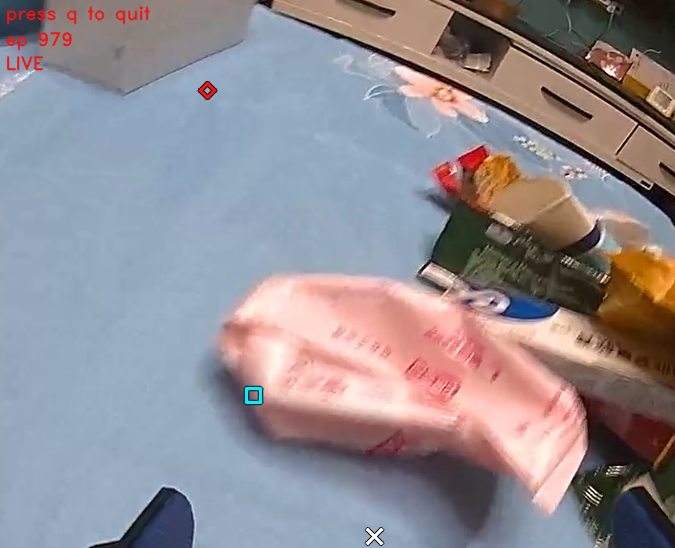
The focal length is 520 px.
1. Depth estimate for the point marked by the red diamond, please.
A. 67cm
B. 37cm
B
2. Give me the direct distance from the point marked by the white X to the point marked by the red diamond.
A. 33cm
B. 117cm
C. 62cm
A
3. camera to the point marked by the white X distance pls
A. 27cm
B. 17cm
B
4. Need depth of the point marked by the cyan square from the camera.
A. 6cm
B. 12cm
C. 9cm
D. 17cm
D
